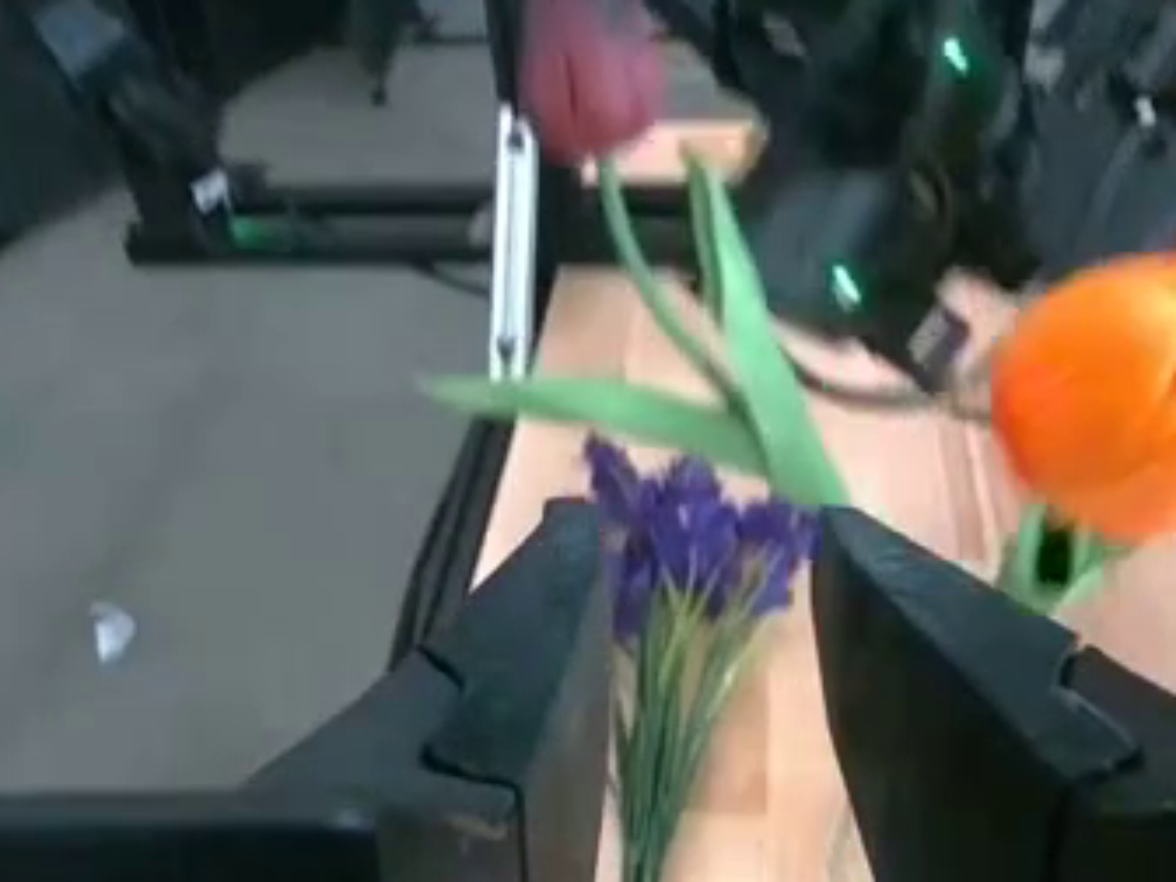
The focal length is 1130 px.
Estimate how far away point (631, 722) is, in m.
0.426
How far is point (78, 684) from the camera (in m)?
1.455
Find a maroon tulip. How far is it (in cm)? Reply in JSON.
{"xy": [593, 75], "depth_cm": 25.8}
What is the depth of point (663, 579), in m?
0.459
